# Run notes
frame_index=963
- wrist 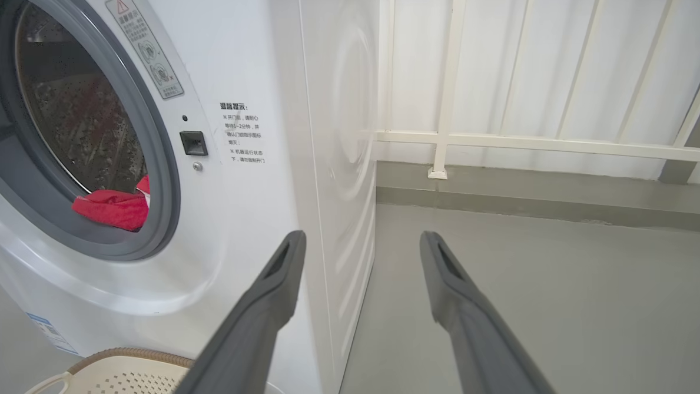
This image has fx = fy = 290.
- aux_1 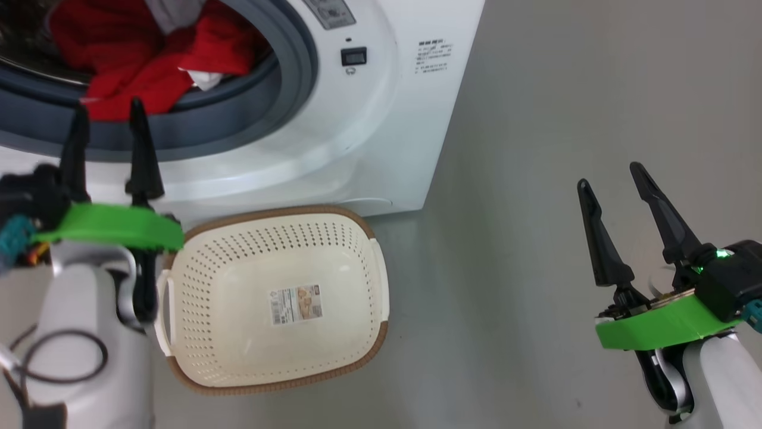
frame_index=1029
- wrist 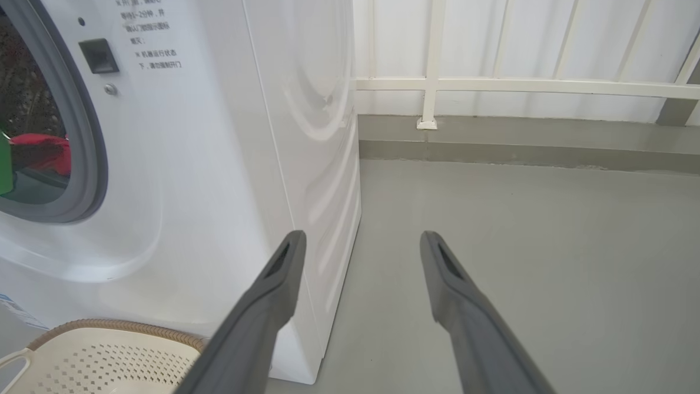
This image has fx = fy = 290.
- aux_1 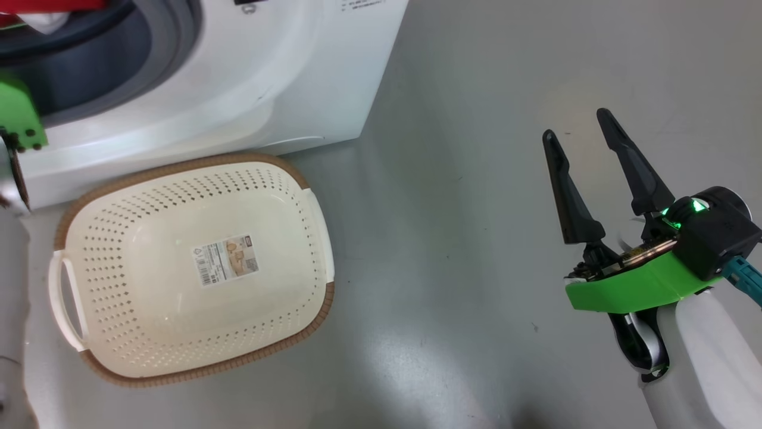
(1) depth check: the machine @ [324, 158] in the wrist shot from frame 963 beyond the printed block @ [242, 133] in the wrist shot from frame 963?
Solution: Yes.
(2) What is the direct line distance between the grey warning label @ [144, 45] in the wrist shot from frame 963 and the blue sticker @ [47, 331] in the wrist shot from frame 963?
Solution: 0.612 metres.
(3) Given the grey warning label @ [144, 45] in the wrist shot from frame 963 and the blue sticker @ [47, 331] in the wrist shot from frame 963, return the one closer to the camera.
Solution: The grey warning label.
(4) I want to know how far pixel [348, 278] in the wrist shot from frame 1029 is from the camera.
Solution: 0.573 metres.
